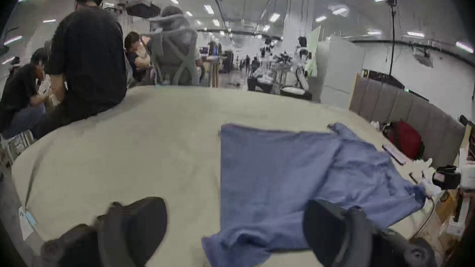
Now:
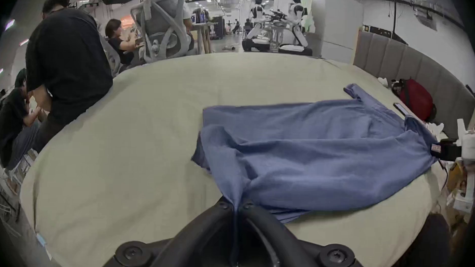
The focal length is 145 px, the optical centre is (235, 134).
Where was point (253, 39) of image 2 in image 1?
[258, 78]
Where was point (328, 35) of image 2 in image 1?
[328, 79]
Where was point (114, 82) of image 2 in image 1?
[126, 95]
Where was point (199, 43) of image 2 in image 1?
[209, 75]
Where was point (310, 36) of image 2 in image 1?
[311, 80]
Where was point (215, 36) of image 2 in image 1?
[223, 70]
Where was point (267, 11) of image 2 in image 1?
[275, 52]
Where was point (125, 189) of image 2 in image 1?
[137, 193]
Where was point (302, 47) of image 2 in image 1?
[303, 90]
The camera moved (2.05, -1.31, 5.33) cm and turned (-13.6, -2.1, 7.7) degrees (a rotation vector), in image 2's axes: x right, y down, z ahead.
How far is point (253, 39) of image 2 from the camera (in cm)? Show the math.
In image 1: (258, 78)
Lens distortion: too large to triangulate
Depth ≈ 312.8 cm
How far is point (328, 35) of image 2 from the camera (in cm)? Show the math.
In image 1: (328, 79)
Lens distortion: too large to triangulate
Depth ≈ 214.5 cm
